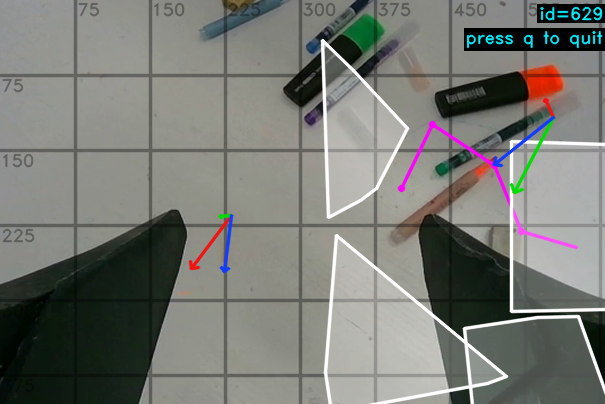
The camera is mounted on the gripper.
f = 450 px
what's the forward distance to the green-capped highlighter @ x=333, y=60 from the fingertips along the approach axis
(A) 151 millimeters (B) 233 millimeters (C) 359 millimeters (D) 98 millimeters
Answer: B
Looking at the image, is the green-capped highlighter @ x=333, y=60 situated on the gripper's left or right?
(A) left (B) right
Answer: B
